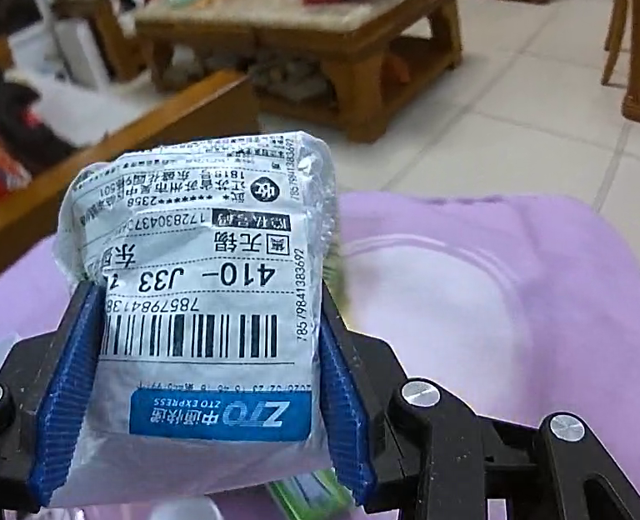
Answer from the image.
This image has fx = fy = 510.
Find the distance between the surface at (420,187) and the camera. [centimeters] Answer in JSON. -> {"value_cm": 167.7}
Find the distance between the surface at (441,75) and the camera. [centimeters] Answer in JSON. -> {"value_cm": 219.3}
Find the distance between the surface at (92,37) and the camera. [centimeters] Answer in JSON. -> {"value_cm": 276.3}
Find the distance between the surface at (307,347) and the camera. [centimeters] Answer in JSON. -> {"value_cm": 11.4}
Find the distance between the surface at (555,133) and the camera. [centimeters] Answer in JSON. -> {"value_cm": 175.0}
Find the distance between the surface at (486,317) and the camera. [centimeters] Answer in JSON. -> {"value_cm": 32.1}
